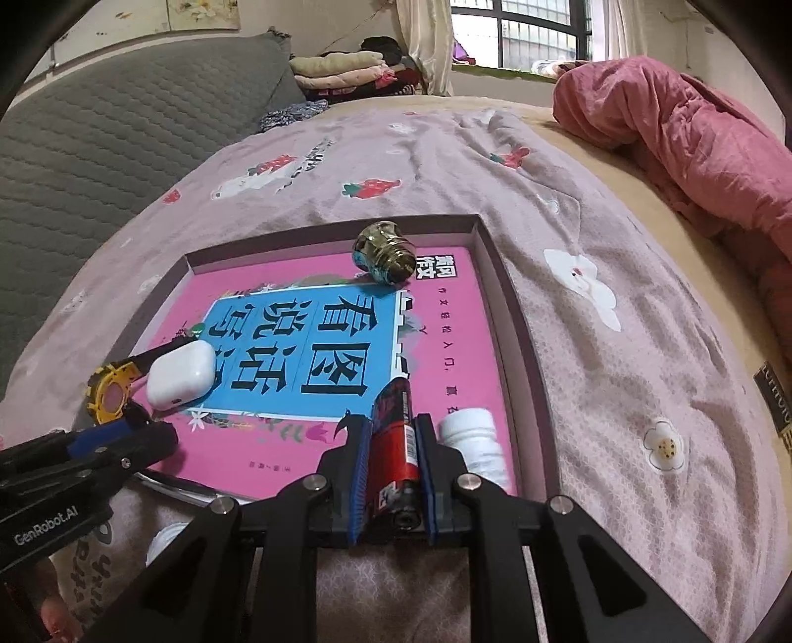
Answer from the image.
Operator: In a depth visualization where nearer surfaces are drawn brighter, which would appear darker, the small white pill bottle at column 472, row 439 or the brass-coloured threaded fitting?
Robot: the brass-coloured threaded fitting
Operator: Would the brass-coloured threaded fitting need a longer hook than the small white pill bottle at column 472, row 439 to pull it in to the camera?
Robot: yes
